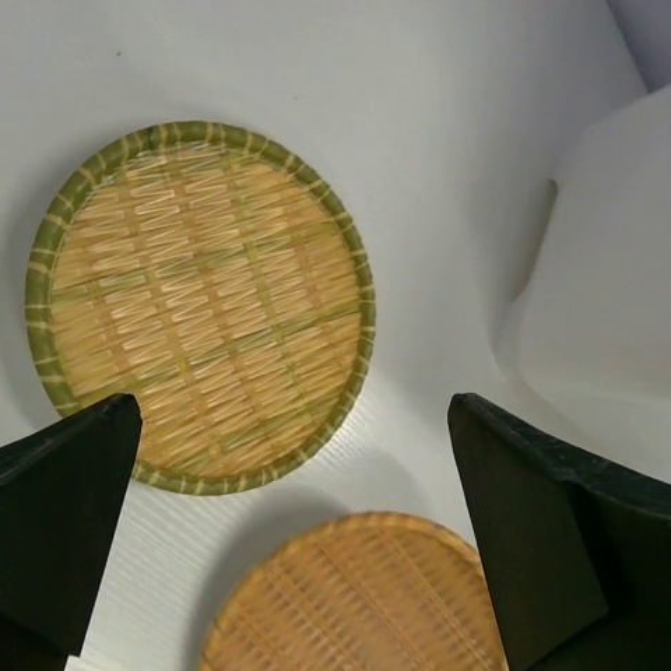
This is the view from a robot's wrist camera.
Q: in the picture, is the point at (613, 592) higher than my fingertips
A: No.
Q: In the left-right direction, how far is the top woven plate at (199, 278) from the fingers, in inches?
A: Approximately 1.9 in to the left.
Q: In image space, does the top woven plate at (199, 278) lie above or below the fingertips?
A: The top woven plate at (199, 278) appears above the fingertips in the photo.
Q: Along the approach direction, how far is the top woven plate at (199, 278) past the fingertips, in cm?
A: 10.9 cm more.
